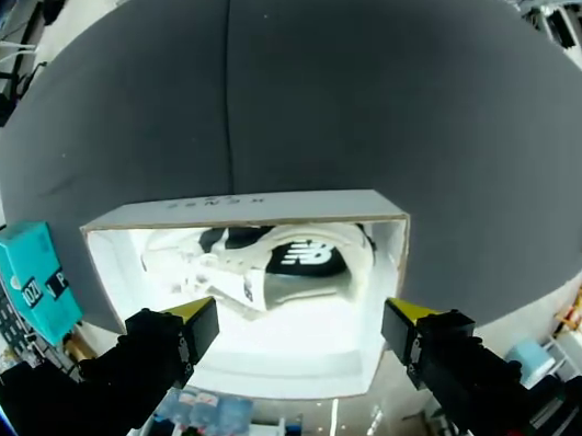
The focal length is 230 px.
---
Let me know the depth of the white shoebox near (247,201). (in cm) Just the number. 24.6
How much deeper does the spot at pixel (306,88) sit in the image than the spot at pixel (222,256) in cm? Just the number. 3.6
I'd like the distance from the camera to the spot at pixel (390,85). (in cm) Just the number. 22.9
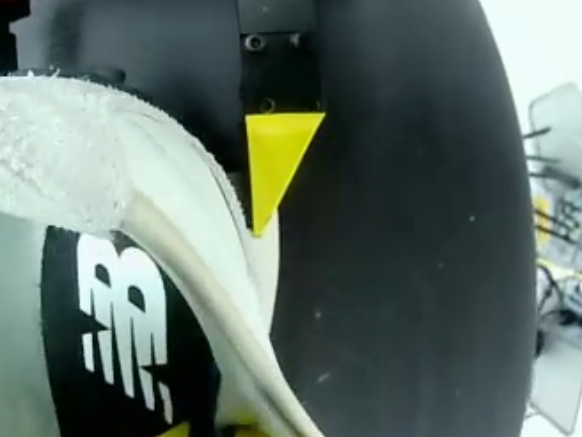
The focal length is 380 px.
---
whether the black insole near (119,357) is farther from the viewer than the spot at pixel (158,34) No.
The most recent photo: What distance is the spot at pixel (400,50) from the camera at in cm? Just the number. 14.1
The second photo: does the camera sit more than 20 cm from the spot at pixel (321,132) No.
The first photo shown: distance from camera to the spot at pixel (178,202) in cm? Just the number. 26.5
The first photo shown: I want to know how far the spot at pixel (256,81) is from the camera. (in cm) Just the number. 23.9
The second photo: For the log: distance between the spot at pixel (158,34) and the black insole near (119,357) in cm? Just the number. 12.7
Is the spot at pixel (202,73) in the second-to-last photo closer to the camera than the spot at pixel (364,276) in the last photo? No.
